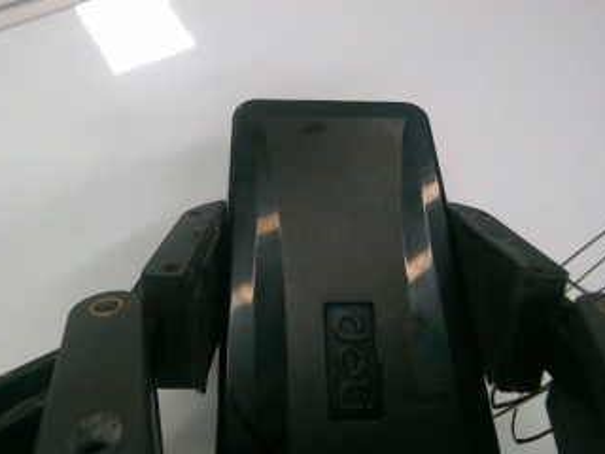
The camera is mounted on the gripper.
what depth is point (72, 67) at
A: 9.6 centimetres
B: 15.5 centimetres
B
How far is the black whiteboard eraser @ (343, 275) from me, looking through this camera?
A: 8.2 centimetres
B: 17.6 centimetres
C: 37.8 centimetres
A
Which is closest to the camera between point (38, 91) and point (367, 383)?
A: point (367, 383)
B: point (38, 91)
A
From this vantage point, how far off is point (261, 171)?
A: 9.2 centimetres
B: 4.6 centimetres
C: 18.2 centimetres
A
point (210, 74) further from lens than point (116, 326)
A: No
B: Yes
B
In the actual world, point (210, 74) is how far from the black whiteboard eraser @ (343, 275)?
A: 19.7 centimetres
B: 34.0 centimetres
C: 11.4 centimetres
C
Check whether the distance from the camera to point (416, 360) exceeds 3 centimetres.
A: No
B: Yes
B
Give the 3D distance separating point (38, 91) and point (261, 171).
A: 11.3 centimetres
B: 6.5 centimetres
A
